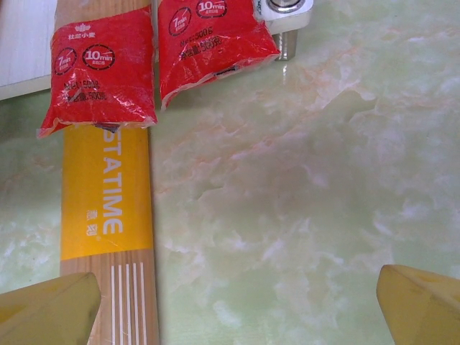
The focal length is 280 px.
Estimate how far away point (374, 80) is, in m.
0.262
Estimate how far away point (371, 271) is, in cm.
21.9
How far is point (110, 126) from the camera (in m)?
0.199
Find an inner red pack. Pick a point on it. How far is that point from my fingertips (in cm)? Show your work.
Where the fingertips would meet: at (237, 282), depth ≈ 9.3 cm
Inner red pack: at (210, 39), depth ≈ 17.4 cm
Ahead = object depth - fingertip depth = 17.4 - 9.3 = 8.1 cm
Right of the fingertips ≈ -1.5 cm
Down from the fingertips ≈ -12.0 cm
Straight-line distance = sqrt(ahead^2 + right^2 + down^2) = sqrt(8.1^2 + (-1.5)^2 + (-12.0)^2) = 14.6 cm
